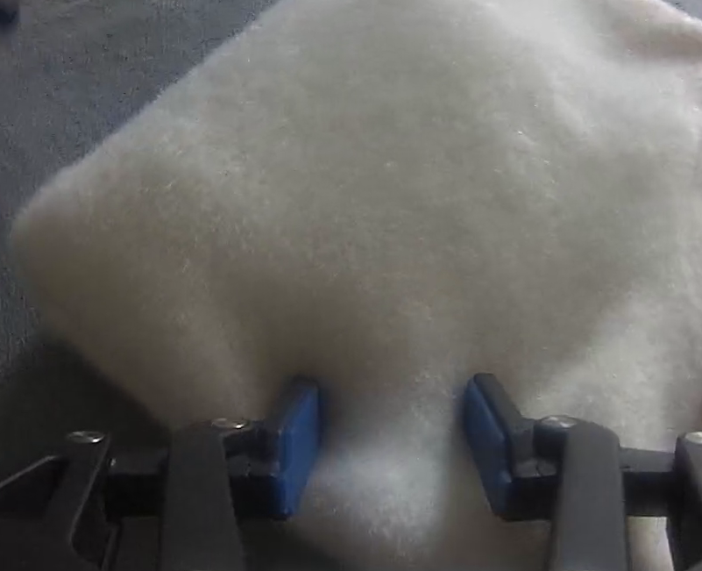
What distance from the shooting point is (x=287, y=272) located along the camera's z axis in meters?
0.143

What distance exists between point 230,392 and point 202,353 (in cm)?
1.0

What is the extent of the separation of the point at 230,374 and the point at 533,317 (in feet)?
0.224

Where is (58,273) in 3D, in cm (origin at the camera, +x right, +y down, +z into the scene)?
(-6.8, -0.3, 14.1)

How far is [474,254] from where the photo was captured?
14.6cm

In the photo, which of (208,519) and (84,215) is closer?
(208,519)

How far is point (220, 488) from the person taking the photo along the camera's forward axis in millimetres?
84

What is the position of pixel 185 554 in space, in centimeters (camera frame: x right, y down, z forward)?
(-1.9, 3.1, 6.9)

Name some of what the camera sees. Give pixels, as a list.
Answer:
- folded white fleece garment [469,157]

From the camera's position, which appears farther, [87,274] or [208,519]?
[87,274]

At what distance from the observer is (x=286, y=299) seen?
0.465ft

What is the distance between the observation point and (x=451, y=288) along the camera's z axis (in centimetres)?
14.3

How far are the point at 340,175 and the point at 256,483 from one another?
80 millimetres

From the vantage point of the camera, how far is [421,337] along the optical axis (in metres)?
0.139

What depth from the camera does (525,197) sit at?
0.500 feet

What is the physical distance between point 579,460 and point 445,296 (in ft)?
0.197

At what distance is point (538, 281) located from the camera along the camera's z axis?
0.145 m

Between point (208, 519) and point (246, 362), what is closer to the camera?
point (208, 519)
